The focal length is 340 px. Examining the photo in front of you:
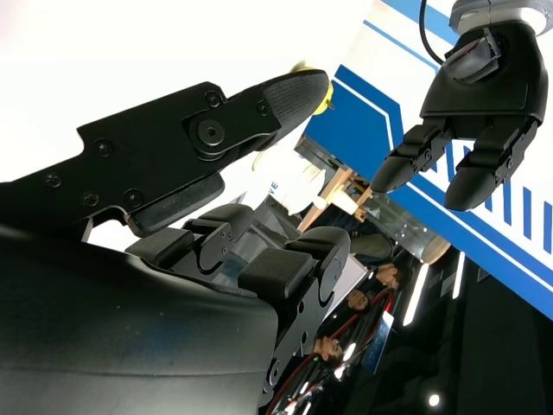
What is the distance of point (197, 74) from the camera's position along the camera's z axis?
0.298 metres

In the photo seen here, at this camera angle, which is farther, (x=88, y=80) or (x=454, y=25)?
(x=454, y=25)

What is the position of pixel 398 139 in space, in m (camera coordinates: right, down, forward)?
(0.394, -0.231, 1.118)

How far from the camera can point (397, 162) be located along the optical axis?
0.292 meters

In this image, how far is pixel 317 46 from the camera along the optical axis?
0.480m

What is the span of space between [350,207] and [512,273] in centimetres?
64.3

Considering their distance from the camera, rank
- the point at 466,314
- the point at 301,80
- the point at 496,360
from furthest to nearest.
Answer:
the point at 466,314
the point at 496,360
the point at 301,80

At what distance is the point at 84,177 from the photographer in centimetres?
6.9

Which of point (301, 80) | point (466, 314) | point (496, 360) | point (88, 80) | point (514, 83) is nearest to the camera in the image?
point (301, 80)

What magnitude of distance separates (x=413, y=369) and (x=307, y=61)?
4.200 meters

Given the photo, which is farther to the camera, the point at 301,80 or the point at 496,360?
the point at 496,360

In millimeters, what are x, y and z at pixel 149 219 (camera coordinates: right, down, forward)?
(-30, 2, 78)

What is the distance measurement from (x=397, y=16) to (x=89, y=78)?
103.1 cm

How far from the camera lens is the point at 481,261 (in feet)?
3.638

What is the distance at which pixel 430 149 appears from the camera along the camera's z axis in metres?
0.296

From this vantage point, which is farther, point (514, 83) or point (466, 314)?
point (466, 314)

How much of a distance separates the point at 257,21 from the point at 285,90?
26.6 centimetres

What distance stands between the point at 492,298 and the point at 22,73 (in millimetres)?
4320

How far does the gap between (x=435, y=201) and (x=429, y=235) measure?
0.420m

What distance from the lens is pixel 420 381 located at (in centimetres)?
362.8

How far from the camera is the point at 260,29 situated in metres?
0.333

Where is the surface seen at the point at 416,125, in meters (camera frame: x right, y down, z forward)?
(0.126, -0.077, 0.312)

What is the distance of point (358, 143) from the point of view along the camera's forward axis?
3.902 ft
